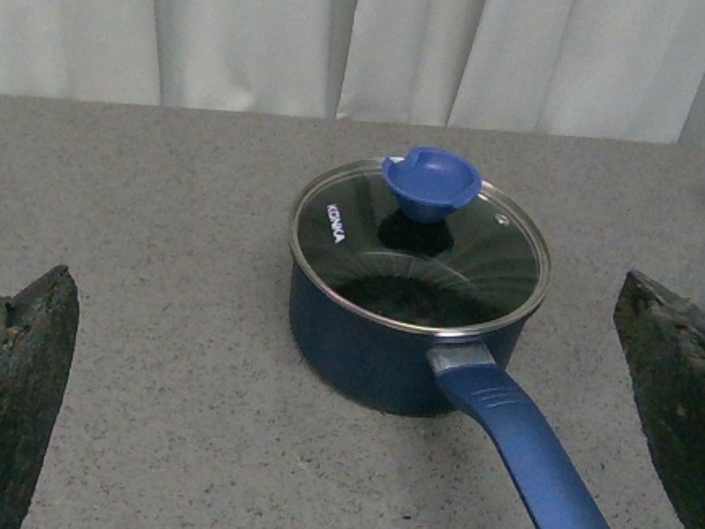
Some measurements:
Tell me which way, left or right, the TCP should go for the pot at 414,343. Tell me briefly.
Compared with the jaws, the pot at 414,343 is off to the right.

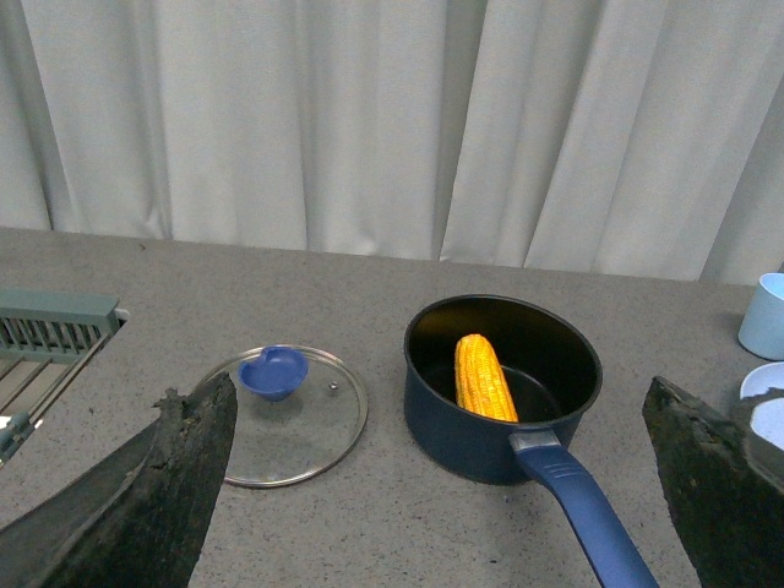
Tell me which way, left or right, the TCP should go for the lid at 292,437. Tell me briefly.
Compared with the jaws, the lid at 292,437 is off to the left.

